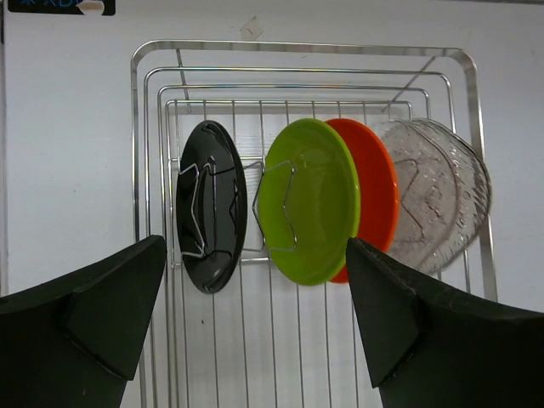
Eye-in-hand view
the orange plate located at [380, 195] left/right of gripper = right
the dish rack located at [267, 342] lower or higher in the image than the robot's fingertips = lower
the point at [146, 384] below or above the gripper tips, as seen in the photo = below
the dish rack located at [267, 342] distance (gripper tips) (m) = 0.258
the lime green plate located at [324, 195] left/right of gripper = right
